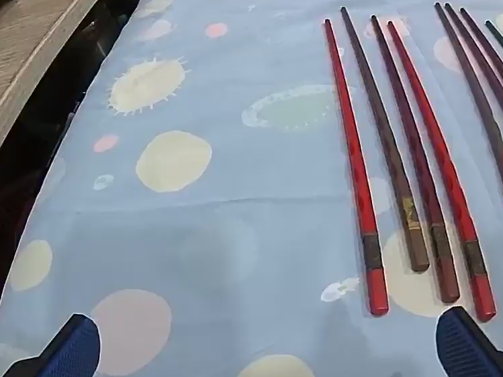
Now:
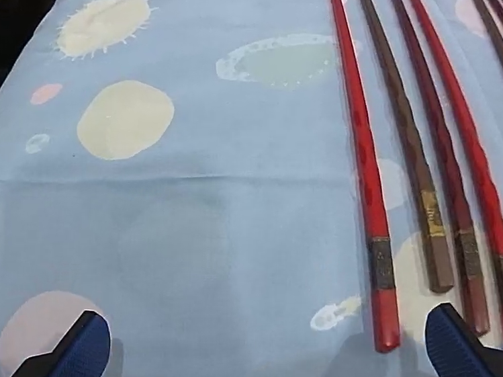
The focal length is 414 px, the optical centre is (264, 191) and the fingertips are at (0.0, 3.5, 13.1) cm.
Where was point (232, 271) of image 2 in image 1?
[260, 266]
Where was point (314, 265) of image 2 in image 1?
[322, 257]
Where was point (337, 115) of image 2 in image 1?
[337, 147]
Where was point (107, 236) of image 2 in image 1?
[165, 248]
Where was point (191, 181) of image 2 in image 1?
[227, 203]
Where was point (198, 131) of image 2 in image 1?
[231, 166]
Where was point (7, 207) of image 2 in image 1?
[81, 232]
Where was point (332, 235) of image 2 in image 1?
[335, 235]
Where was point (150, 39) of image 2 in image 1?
[187, 97]
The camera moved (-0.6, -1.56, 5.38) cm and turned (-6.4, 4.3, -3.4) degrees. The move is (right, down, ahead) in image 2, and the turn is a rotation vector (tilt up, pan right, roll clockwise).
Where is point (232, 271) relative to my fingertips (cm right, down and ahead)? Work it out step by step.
Same point in image 1: (260, 266)
Lens distortion: small
Corrected for the turn = (260, 266) rotated by (6.4, -4.3, 3.4) degrees = (226, 218)
Disparity in y = 218 − 271 = -53 px
Pixels from centre = 218 − 191 = 27 px
Depth = (focal length × move down − pixels from centre × move ahead) ÷ disparity = (414 × (-1.56) − 27 × 5.38) ÷ (-53) = (-645.84 − 145.26) ÷ (-53) = -791.1 ÷ (-53) = 14.9 cm
Right of the camera = (x − centre x) × depth ÷ focal length = (232 − 264) × 14.9 ÷ 414 = -1.2 cm
Down from the camera = (y − centre y) × depth ÷ focal length = (271 − 191) × 14.9 ÷ 414 = 2.9 cm
From the fingertips = (right, down, depth) − fingertips = (-1.2, 2.9, 14.9) − (0.0, 3.5, 13.1) = (-1.2, -0.6, 1.8) cm
Between the fingers? no
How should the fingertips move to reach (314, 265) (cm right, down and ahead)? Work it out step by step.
Same point in image 1: (322, 257)
Lens distortion: small
Corrected for the turn = (322, 257) rotated by (6.4, -4.3, 3.4) degrees = (288, 212)
Disparity in y = 212 − 265 = -53 px
Pixels from centre = 212 − 191 = 21 px
Depth = (focal length × move down − pixels from centre × move ahead) ÷ disparity = (414 × (-1.56) − 21 × 5.38) ÷ (-53) = (-645.84 − 112.98) ÷ (-53) = -758.82 ÷ (-53) = 14.3 cm
Right of the camera = (x − centre x) × depth ÷ focal length = (314 − 264) × 14.3 ÷ 414 = 1.7 cm
Down from the camera = (y − centre y) × depth ÷ focal length = (265 − 191) × 14.3 ÷ 414 = 2.6 cm
From the fingertips = (right, down, depth) − fingertips = (1.7, 2.6, 14.3) − (0.0, 3.5, 13.1) = (1.7, -0.9, 1.2) cm
Between the fingers? maybe
